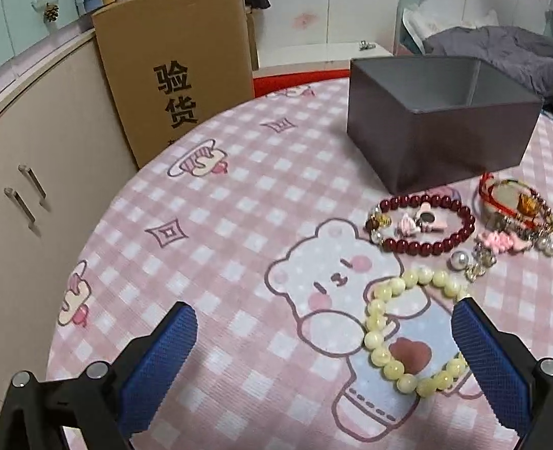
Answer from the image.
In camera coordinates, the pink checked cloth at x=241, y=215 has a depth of 0.209 metres.
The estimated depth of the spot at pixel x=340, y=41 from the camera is 1.390 metres.
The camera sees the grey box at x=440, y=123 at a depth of 0.165 metres.
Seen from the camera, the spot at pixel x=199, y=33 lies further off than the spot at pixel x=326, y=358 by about 0.586 metres.
